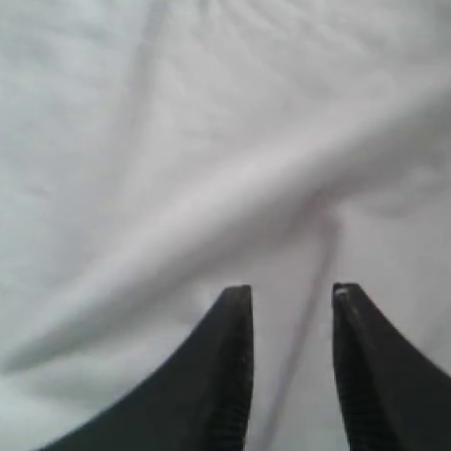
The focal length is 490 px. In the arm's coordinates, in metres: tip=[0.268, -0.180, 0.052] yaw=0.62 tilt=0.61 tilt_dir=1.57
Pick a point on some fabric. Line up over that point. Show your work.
Fabric: pixel (187, 136)
Spot straight below the gripper: (222, 297)
Offset right in the picture ≈ -0.013 m
Offset up in the picture ≈ 0.061 m
Picture right, in the arm's axes = (cos(yaw), sin(yaw)) = (cos(0.62), sin(0.62)) = (0.814, 0.581)
Picture up, in the arm's axes = (-sin(yaw), cos(yaw)) = (-0.581, 0.814)
Move = offset right × picture right + offset up × picture up = -0.013 × (0.814, 0.581) + 0.061 × (-0.581, 0.814) = (-0.046, 0.042) m
New position = tip + move = (0.268, -0.180) + (-0.046, 0.042) = (0.222, -0.138) m
Length of the move = √((-0.046)² + 0.042²) = 0.062 m
Lined up before moving (within 0.02 m)? 0.062 ≥ 0.02, so no
